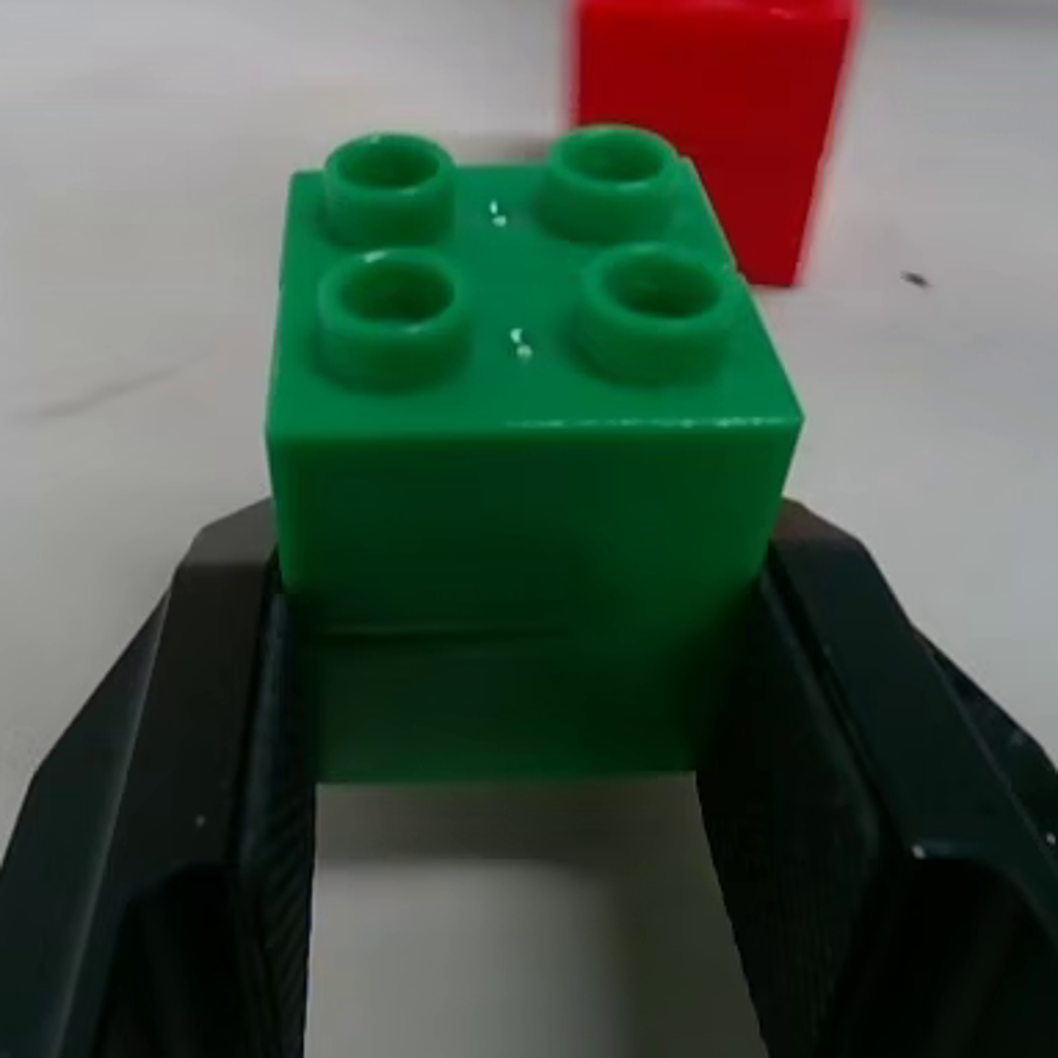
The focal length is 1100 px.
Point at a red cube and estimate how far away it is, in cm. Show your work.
Pixel: (722, 31)
Endpoints: (573, 26), (839, 89)
Apparent size = √((839 - 573)² + (89 - 26)²) = 273 px
True size ≈ 3.1 cm
Depth = focal length · true size / apparent size = 1100 · 3.1 / 273 = 12.5 cm
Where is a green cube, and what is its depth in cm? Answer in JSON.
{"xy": [534, 487], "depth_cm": 6.9}
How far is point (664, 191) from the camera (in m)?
0.082
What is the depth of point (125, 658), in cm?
7.3
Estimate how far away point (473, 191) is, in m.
0.088
